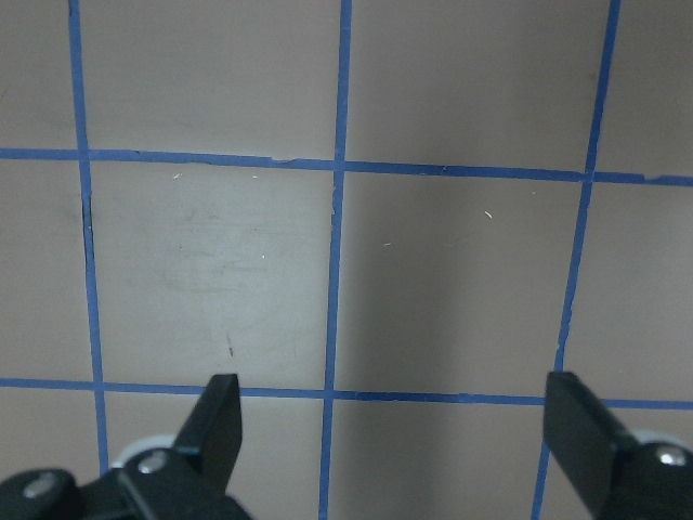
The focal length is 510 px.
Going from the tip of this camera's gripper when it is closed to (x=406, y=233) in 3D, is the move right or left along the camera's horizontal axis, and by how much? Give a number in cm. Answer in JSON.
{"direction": "right", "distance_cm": 3.9}

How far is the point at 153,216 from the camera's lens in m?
0.489

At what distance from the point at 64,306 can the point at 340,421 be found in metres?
0.307

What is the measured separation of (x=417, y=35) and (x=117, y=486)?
448 mm

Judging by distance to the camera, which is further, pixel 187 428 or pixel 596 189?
pixel 596 189

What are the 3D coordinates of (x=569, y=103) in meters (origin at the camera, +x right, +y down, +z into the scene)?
(0.199, -0.145, 0.472)

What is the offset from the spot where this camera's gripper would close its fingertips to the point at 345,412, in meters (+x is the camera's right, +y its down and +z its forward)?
(-0.022, 0.126, 0.382)

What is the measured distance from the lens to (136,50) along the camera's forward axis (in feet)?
1.492

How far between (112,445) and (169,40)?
41.9 centimetres

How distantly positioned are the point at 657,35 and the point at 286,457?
1.824 ft

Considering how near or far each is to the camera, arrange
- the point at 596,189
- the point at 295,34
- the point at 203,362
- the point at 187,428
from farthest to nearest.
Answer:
1. the point at 203,362
2. the point at 596,189
3. the point at 295,34
4. the point at 187,428

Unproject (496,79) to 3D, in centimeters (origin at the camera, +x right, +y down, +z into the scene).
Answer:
(13.0, -16.5, 46.6)

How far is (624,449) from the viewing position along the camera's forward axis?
10.7 cm

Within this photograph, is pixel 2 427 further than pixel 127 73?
Yes

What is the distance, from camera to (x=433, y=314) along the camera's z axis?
518mm

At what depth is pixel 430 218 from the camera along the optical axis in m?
0.495

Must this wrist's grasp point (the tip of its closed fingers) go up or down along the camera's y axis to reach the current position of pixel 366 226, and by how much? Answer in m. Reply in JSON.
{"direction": "up", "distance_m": 0.069}

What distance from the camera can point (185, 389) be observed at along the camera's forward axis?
532mm

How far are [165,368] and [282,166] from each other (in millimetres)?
244

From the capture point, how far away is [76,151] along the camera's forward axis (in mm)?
474

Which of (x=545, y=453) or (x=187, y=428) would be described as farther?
(x=545, y=453)

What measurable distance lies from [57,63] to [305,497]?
19.85 inches

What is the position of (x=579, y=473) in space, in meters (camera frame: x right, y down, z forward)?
(0.054, 0.052, 0.121)

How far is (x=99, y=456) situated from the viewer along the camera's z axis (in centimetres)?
54.8

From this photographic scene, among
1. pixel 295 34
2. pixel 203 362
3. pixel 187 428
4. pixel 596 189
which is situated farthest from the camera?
pixel 203 362

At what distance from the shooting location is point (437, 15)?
0.453m

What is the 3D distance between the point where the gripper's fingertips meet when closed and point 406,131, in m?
0.355
